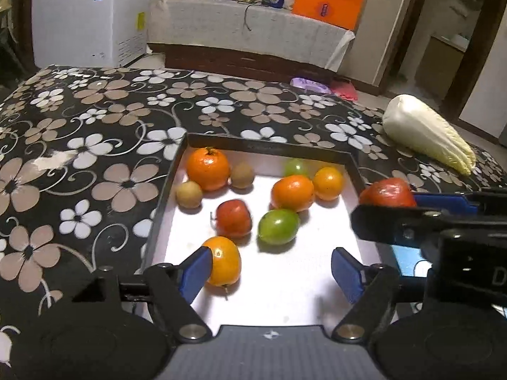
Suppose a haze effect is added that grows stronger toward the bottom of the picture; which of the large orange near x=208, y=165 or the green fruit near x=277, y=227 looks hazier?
the green fruit

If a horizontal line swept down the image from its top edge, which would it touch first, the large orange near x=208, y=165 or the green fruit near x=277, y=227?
the large orange

